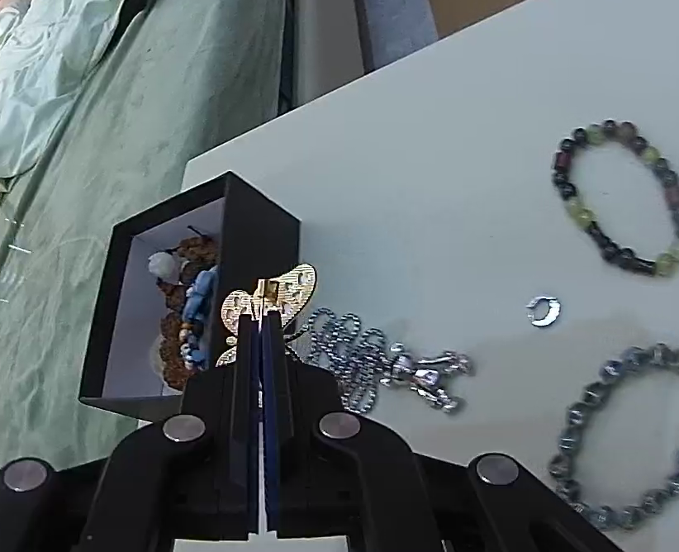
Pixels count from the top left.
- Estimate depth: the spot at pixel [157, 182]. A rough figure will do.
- 42 centimetres.
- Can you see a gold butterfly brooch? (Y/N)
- Y.
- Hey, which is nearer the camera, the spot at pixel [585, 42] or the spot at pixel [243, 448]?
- The spot at pixel [243, 448].
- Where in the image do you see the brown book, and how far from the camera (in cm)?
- Brown book not found.
